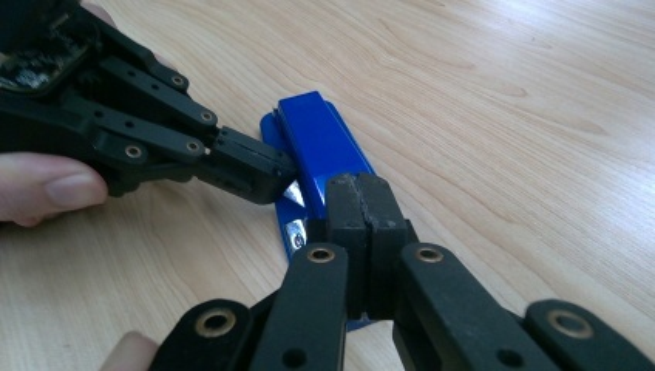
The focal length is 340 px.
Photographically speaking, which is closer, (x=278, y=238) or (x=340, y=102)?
(x=278, y=238)

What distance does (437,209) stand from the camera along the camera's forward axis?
17.4 centimetres

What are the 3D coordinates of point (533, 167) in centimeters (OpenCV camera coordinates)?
(11.5, -1.0, 18.6)

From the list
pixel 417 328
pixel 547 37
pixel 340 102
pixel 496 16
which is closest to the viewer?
pixel 417 328

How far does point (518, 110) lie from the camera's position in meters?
0.214

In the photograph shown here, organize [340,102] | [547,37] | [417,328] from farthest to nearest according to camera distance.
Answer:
[547,37]
[340,102]
[417,328]

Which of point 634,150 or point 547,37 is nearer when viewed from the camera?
point 634,150

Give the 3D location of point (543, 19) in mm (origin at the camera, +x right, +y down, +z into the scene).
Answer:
(181, -139, 279)

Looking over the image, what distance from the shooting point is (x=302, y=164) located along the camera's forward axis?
0.490 ft

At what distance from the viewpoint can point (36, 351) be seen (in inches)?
5.66

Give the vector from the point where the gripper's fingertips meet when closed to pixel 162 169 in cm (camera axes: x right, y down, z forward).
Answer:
(-7.2, -1.3, 1.7)

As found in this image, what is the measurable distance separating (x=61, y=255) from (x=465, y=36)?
1.016ft

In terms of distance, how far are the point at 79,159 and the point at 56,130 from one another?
1.2cm

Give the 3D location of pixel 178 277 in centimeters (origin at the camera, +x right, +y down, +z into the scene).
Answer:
(-7.1, 4.4, 16.0)

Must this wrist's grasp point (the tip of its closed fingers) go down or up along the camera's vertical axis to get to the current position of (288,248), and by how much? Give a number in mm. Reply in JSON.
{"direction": "down", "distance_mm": 23}

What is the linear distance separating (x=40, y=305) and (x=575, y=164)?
28.2 cm

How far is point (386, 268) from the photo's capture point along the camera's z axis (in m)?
0.076

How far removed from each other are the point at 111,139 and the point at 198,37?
20.9 cm

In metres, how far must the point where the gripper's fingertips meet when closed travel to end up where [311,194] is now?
0.030

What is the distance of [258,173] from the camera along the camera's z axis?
0.146 meters

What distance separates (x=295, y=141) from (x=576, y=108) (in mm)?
185

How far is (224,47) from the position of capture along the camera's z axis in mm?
279

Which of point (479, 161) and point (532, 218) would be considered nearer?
point (532, 218)

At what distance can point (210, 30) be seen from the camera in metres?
0.298

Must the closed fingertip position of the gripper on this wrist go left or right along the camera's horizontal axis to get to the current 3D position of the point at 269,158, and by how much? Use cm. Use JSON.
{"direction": "left", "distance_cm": 3.4}

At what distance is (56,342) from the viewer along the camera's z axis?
14.6 centimetres

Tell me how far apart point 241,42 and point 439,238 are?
22.6cm
